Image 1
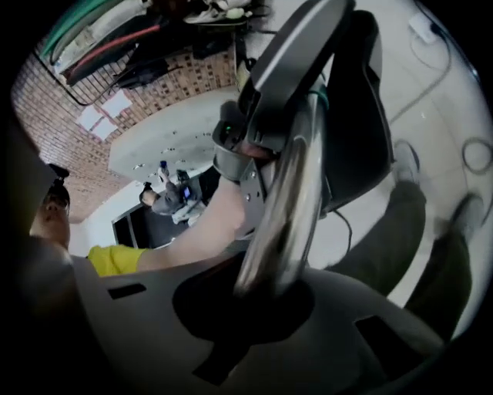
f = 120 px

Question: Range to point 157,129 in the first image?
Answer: about 89.3 centimeters

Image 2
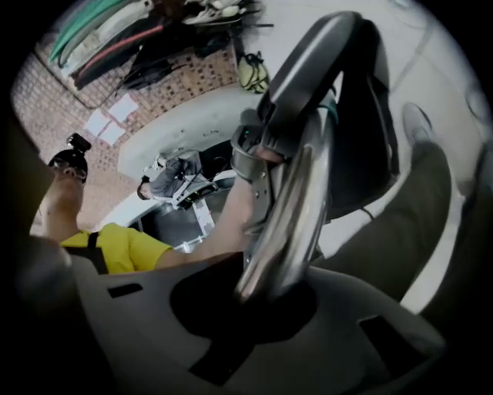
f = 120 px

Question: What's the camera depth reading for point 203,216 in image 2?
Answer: about 174.6 centimeters

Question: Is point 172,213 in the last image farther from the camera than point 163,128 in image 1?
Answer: yes

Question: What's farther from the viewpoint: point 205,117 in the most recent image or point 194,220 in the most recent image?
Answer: point 194,220 in the most recent image

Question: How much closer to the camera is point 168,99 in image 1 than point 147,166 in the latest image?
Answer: 20.5 centimeters

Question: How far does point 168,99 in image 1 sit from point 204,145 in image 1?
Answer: about 65.2 centimeters

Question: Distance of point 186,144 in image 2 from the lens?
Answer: about 111.9 centimeters

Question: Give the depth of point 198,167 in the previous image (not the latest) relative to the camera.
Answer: about 158.7 centimeters

